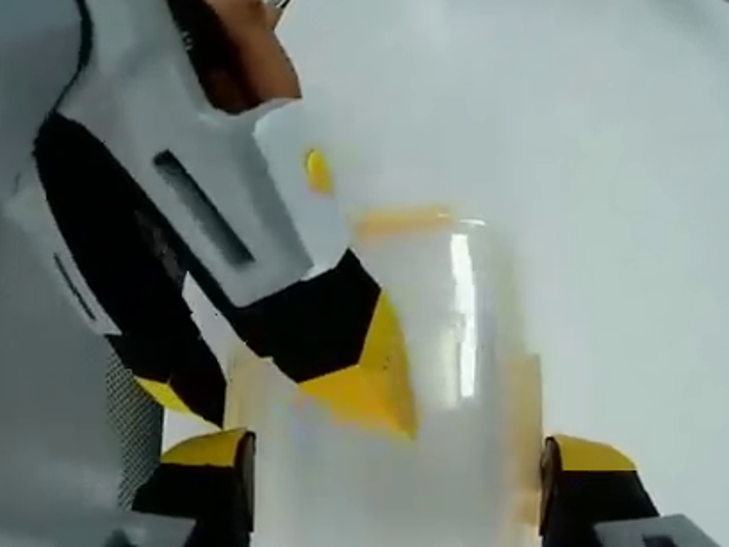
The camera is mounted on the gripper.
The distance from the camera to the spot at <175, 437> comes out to 21 cm.
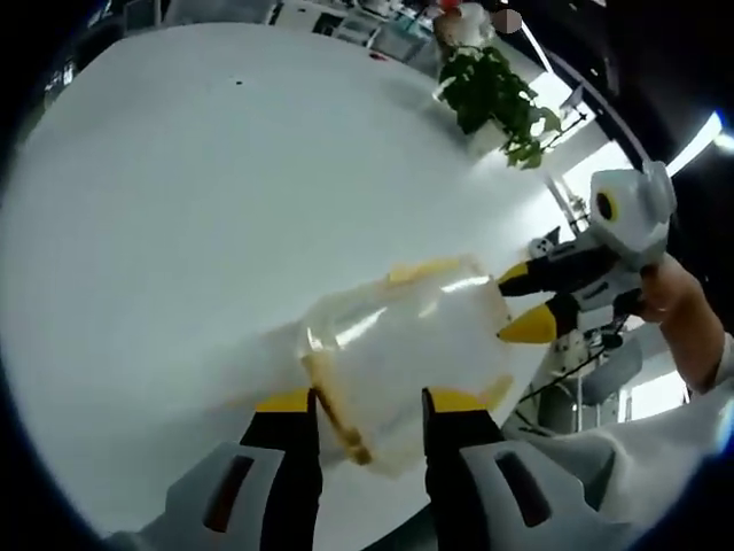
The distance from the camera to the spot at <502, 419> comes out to 25 cm.
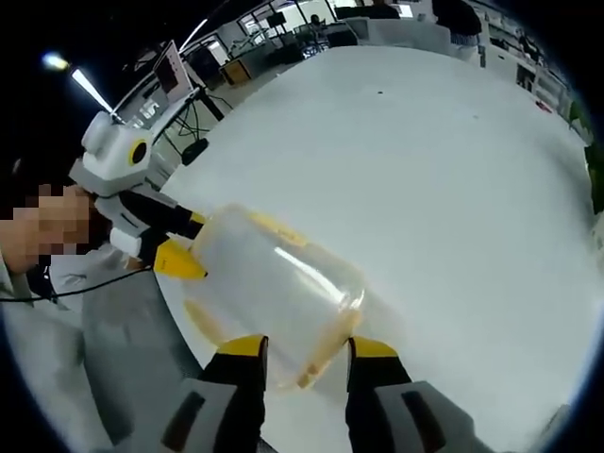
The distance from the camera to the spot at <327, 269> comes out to 20 cm.
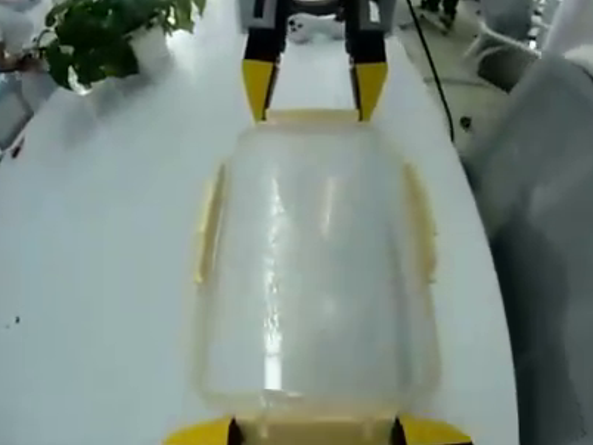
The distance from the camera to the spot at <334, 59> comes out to 49 cm.
